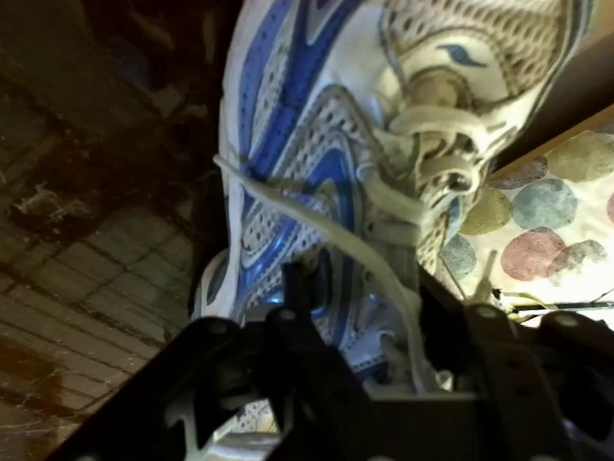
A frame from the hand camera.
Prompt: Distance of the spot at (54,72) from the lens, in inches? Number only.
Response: 5.9

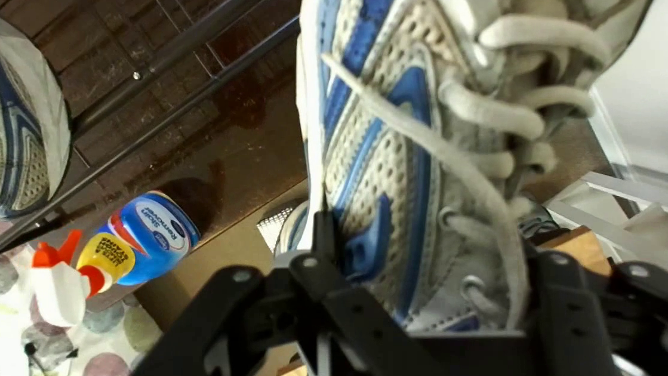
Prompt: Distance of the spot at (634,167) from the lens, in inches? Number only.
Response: 51.6

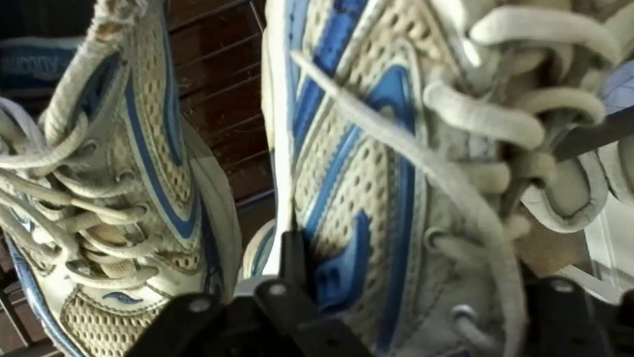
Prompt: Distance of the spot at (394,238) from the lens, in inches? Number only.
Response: 5.0

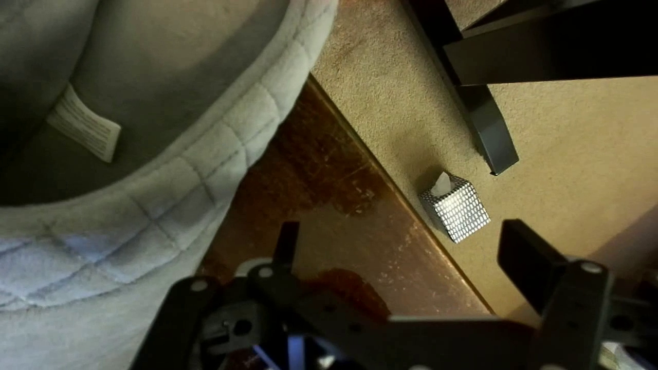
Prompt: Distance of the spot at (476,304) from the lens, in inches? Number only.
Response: 8.8

